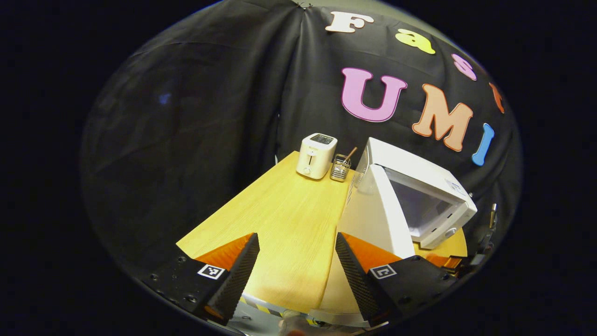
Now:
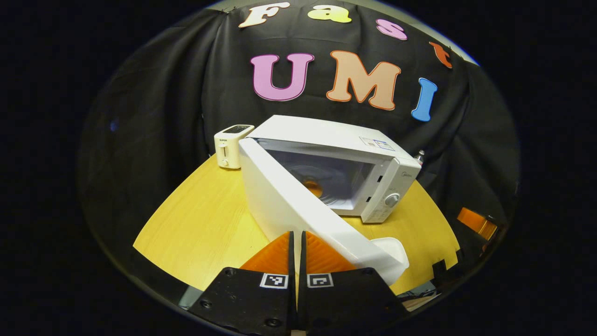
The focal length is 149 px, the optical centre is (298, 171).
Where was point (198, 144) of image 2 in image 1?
[269, 141]
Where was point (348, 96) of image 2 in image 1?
[429, 131]
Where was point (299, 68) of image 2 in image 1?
[392, 93]
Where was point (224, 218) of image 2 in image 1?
[309, 230]
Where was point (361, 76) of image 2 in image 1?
[443, 114]
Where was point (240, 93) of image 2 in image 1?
[325, 101]
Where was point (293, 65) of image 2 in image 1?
[386, 88]
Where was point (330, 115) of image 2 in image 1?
[408, 145]
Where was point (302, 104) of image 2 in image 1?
[385, 129]
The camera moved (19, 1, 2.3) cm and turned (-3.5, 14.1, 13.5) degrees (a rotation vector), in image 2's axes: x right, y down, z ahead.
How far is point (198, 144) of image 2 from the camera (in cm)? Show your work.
Match in image 1: (269, 141)
Lens distortion: too large to triangulate
Depth ≈ 76.1 cm
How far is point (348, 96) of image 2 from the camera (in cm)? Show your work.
Match in image 1: (429, 131)
Lens distortion: too large to triangulate
Depth ≈ 58.1 cm
